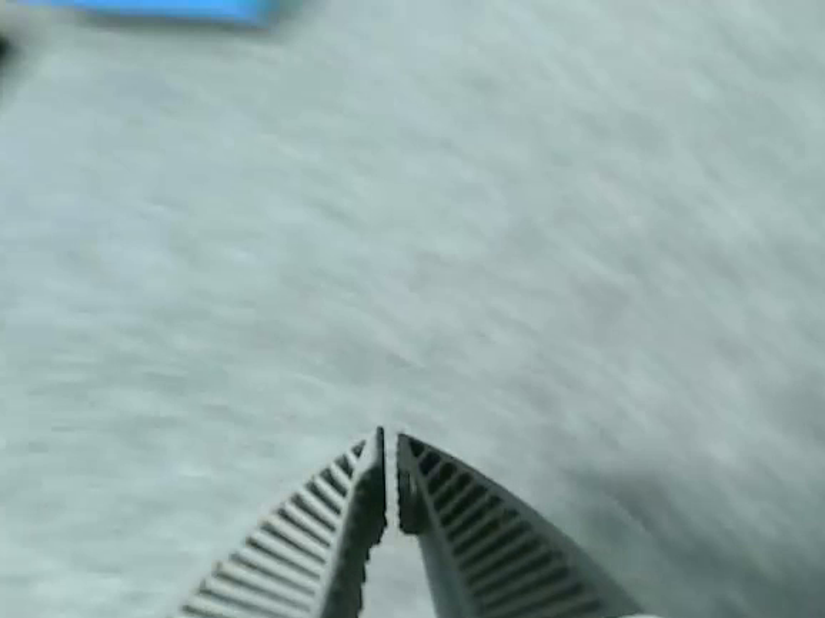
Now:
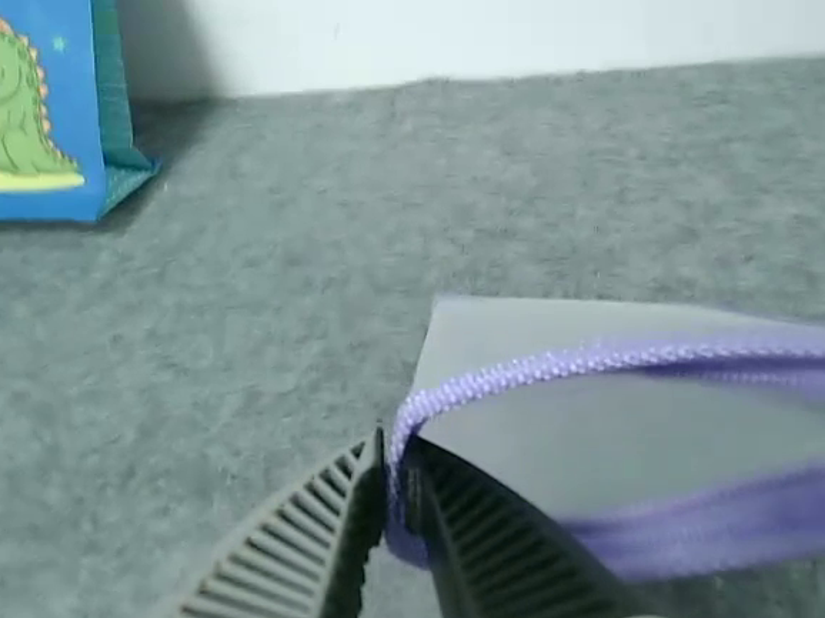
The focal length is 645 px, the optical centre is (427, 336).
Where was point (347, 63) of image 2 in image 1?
out of view
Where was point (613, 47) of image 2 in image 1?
out of view
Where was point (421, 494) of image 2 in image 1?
on the gripper
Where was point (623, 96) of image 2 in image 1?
out of view
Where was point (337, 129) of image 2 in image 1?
out of view
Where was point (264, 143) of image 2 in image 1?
out of view
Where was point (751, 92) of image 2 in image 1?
out of view
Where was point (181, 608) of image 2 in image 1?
on the gripper
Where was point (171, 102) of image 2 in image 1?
out of view
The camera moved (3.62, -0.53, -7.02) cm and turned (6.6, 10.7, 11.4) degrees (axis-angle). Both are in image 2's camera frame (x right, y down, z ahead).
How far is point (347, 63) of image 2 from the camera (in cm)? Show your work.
Match in image 1: out of view, so can't triangulate
Depth by eye ≈ 43.6 cm
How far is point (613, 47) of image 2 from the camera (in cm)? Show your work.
Match in image 1: out of view, so can't triangulate
Depth by eye ≈ 40.8 cm
